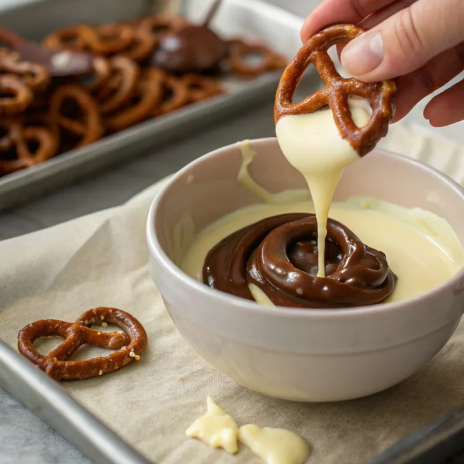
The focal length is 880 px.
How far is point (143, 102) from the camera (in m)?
0.541
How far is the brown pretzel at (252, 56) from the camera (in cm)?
60.4
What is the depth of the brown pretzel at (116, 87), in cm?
55.1
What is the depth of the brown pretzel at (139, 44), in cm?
60.6
